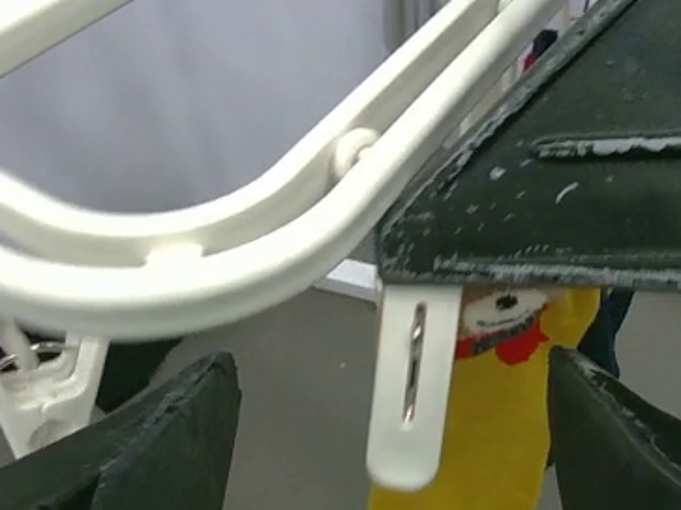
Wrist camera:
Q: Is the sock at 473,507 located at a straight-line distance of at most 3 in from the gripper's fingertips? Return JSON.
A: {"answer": false}
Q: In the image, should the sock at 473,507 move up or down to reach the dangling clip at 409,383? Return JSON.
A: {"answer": "up"}
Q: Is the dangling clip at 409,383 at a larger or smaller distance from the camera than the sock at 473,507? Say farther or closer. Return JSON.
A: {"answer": "closer"}
